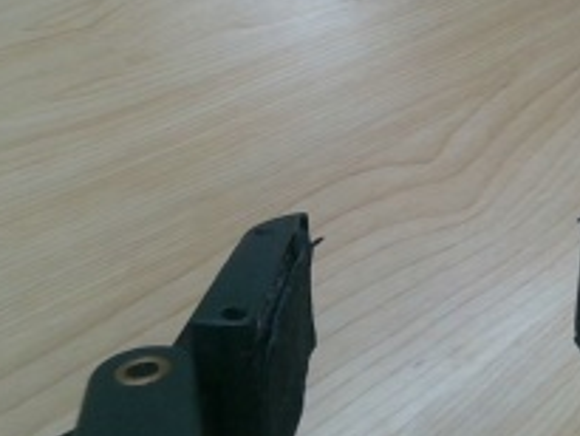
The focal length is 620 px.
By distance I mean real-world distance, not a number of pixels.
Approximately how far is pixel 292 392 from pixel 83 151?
17.9 centimetres

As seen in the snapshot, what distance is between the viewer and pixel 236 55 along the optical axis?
26.9cm

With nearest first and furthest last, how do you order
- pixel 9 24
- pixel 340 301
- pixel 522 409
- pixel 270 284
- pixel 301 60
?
pixel 270 284, pixel 522 409, pixel 340 301, pixel 301 60, pixel 9 24

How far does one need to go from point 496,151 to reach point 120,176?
0.462 ft

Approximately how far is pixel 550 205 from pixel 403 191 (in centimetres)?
5.4

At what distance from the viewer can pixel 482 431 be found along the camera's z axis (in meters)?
0.170

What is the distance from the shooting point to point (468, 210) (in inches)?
8.45

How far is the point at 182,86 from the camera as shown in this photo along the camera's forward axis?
0.260 metres

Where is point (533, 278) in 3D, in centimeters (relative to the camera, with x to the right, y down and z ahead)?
(8.2, 2.0, 19.7)

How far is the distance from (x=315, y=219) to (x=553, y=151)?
9.7cm

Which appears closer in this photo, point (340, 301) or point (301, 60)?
point (340, 301)

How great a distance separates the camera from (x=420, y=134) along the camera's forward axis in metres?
0.237

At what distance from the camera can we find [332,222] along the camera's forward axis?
0.216 meters

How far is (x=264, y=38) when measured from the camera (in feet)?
0.901

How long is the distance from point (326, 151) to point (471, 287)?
0.251 feet

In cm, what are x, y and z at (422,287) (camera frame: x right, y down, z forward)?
(4.4, 2.3, 19.9)

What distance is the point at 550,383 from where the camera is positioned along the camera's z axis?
0.578 feet

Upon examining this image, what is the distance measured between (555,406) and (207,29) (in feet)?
0.686

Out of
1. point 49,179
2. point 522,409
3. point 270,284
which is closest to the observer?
point 270,284

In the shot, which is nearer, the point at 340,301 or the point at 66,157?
the point at 340,301

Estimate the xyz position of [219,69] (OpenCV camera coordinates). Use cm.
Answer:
(-2.8, -6.2, 26.5)

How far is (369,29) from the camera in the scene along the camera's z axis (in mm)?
275

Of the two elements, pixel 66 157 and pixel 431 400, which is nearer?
pixel 431 400
